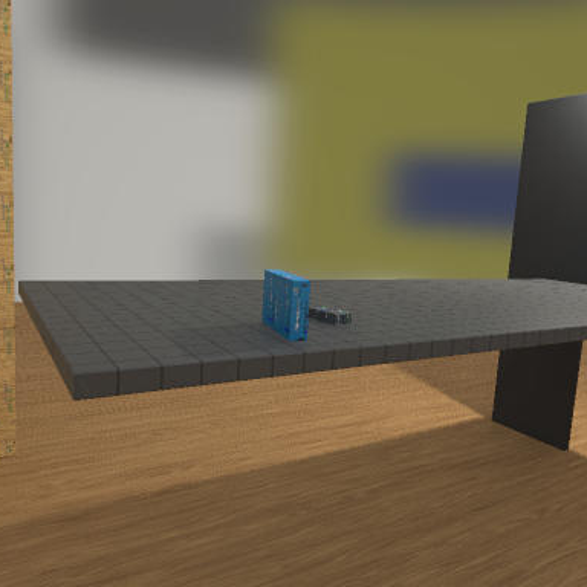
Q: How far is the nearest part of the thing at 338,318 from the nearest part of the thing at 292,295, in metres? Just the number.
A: 0.073
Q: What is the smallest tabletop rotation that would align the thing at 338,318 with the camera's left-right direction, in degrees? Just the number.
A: 51
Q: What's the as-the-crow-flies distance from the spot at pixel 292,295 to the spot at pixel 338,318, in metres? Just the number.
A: 0.172
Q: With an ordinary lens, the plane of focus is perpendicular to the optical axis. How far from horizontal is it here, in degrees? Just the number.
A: 82
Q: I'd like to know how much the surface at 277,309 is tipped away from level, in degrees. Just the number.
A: 90
